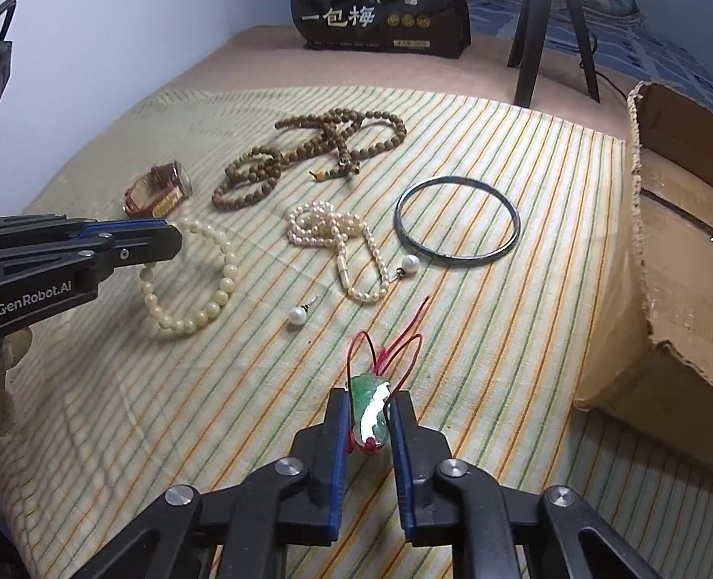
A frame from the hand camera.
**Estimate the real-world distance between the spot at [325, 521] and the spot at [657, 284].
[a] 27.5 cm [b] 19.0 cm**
[b] 19.0 cm

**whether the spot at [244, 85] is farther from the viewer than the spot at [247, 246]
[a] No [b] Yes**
[b] Yes

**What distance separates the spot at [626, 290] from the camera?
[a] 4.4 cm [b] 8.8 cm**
[b] 8.8 cm

